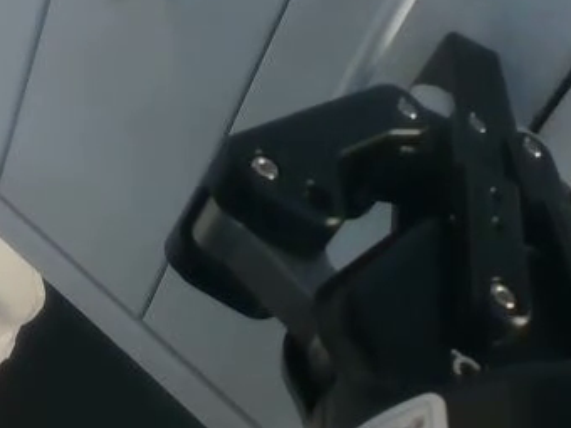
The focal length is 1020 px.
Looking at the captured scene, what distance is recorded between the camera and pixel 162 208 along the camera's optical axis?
34.4 centimetres

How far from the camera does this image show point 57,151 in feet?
1.19

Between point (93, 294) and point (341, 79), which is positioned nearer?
point (341, 79)

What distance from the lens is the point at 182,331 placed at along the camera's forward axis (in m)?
0.35

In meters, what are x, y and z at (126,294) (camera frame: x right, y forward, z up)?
(-0.057, 0.371, -0.029)

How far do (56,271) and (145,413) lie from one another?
0.78 meters

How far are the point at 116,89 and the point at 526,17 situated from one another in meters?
0.15

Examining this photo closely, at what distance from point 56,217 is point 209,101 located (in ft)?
0.32

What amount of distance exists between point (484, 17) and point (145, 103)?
12.5cm

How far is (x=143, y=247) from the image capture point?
35.7cm

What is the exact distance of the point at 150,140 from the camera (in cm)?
33.4

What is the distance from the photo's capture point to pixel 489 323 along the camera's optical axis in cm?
14.8

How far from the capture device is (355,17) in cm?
26.6

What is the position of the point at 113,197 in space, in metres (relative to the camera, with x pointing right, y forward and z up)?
(-0.060, 0.356, 0.006)

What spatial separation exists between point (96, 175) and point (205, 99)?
0.212ft

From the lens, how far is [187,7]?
0.30m

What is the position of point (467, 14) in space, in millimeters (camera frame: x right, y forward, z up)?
(44, 245, 48)

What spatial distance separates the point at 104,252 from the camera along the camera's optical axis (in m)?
0.37

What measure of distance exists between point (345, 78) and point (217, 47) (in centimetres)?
5.6
